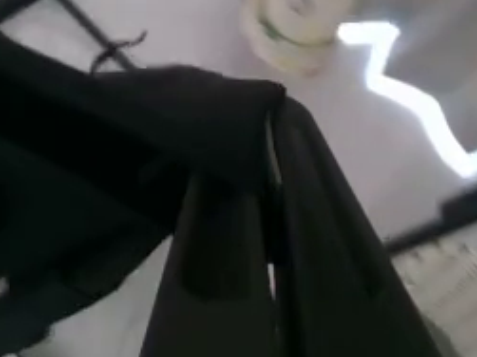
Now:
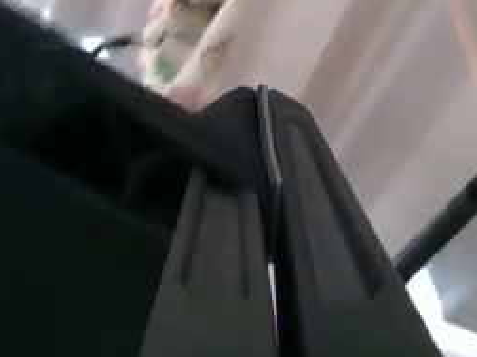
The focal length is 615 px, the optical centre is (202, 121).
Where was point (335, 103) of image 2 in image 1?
out of view
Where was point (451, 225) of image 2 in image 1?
out of view
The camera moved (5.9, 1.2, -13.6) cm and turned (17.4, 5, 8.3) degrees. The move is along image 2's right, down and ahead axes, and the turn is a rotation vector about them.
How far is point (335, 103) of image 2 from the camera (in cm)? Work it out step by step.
In image 1: out of view, so can't triangulate
Depth: about 121.3 cm
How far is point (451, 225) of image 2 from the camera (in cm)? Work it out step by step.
In image 1: out of view, so can't triangulate
Depth: about 61.5 cm
